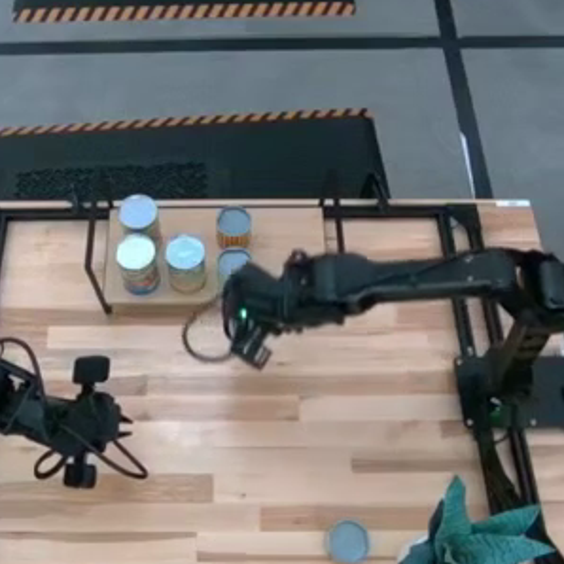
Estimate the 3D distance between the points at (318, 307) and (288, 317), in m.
0.042
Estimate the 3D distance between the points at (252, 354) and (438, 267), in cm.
28.8
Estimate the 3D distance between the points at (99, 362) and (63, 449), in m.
0.168
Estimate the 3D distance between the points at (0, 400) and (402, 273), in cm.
50.5
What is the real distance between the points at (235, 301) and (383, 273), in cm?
17.8
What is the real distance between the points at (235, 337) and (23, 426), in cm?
30.6
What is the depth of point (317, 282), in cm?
70.9
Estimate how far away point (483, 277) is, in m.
0.657
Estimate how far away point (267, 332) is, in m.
0.867
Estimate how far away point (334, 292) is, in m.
0.696
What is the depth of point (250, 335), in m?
0.854
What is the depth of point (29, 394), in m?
0.748
